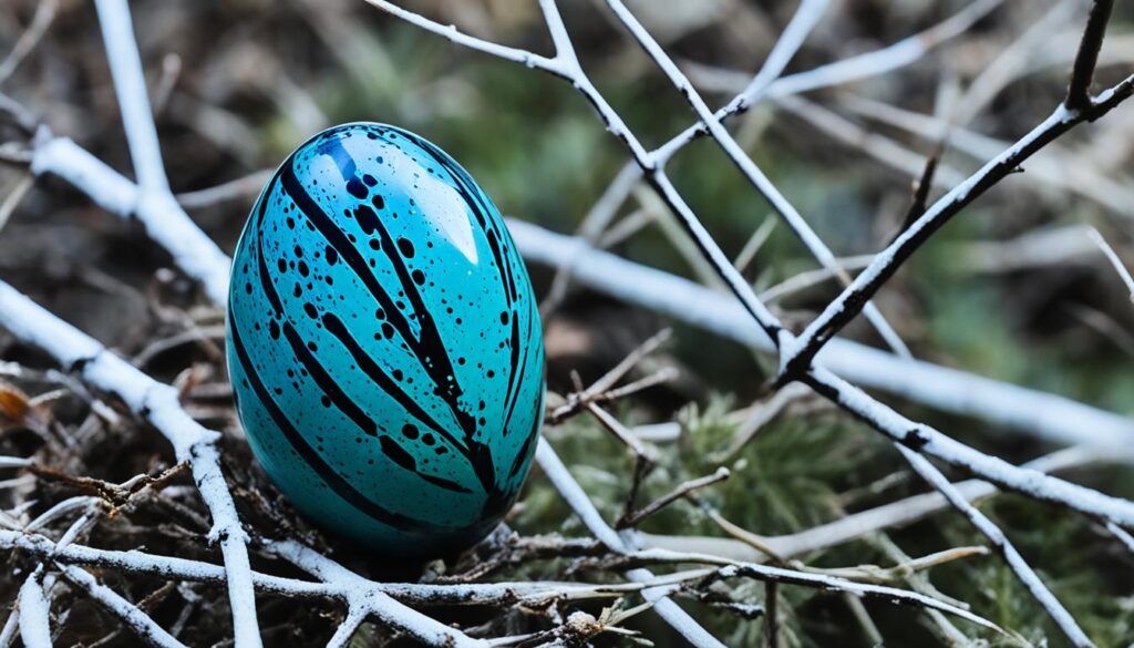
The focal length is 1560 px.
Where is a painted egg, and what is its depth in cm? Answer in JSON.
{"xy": [384, 343], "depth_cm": 20.5}
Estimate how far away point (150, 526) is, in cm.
23.9
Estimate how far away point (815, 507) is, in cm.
26.9
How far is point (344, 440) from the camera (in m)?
0.207
